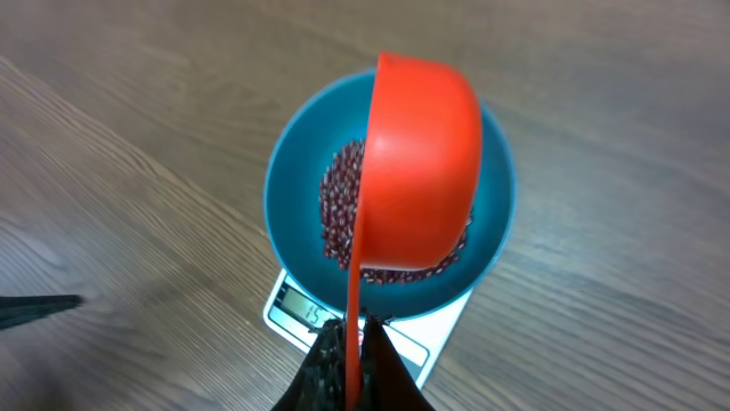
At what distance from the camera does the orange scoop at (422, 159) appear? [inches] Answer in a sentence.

The estimated depth of the orange scoop at (422, 159) from the camera is 3.9 in.

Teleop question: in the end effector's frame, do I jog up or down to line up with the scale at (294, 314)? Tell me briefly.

Move the gripper down.

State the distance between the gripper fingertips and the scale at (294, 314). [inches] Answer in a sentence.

Right now, the scale at (294, 314) is 9.9 in from the gripper tips.

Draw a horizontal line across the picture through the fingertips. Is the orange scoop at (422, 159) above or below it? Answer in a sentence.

In the picture, the orange scoop at (422, 159) is above the fingertips.

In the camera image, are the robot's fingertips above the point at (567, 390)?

Yes.

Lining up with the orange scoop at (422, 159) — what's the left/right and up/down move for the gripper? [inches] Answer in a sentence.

To aim the arm at the orange scoop at (422, 159), jog it 0.6 in right and 1.6 in up.

